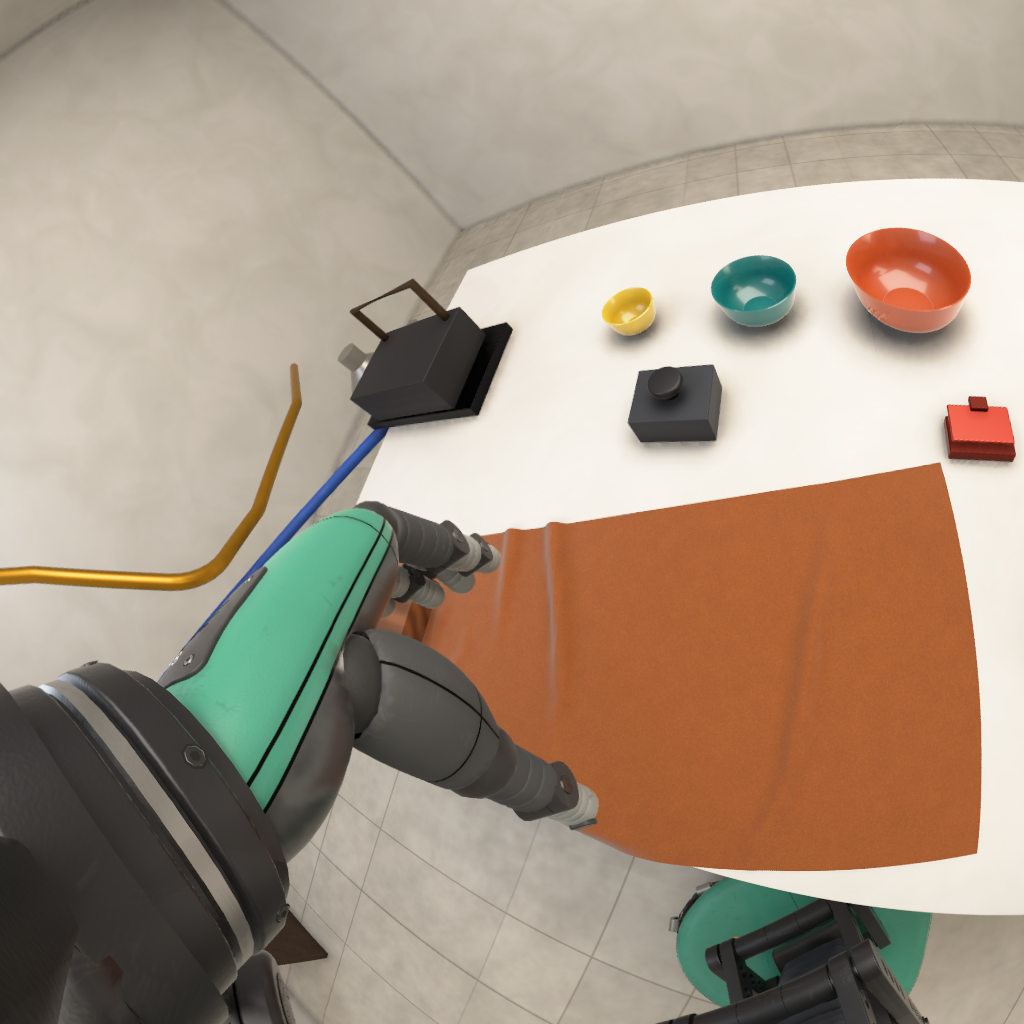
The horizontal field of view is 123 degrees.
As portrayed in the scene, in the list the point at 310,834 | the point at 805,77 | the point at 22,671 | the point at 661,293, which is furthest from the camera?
the point at 805,77

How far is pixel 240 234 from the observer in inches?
80.89

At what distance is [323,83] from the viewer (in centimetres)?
216.3

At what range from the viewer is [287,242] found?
229.1 centimetres

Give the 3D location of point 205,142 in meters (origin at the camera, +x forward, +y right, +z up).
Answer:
(1.736, -1.738, 2.095)

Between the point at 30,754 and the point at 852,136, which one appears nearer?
the point at 30,754

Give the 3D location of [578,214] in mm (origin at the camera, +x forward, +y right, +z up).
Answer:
(2490, 402, 1798)

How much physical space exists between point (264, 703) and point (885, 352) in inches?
27.76

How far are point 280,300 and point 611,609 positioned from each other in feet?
8.625

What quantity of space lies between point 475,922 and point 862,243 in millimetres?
1863

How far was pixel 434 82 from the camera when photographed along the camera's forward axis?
2.118m

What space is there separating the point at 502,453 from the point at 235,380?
6.858ft

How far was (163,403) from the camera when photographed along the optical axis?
1878 millimetres

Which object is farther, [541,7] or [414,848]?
[541,7]

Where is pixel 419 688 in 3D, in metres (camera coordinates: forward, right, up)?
(0.094, -0.019, -0.037)

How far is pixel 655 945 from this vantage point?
826 millimetres

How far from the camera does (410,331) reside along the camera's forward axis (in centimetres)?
95.3

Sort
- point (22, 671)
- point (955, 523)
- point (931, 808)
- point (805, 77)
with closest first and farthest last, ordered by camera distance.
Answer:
point (931, 808), point (955, 523), point (22, 671), point (805, 77)

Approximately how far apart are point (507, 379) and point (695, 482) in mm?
442

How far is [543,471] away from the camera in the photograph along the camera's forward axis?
28.42 inches

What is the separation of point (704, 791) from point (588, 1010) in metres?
1.154

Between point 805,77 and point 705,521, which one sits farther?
point 805,77

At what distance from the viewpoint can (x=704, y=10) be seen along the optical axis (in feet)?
4.225
